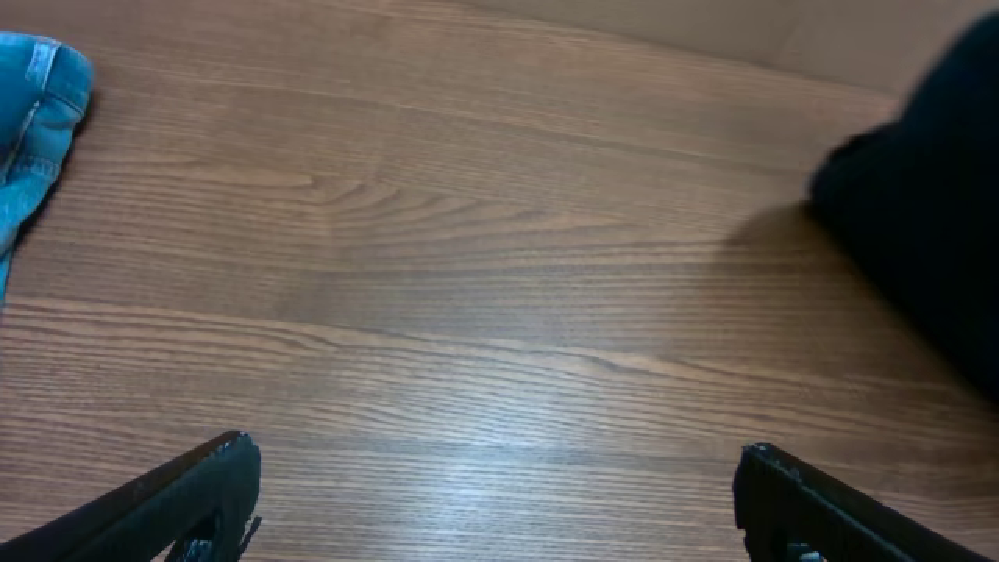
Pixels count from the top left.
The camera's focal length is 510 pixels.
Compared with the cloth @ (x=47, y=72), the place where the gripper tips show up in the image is lower.
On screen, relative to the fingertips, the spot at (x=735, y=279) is higher.
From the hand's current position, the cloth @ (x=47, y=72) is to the left.
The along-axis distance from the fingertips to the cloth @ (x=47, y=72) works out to 28.5 centimeters.
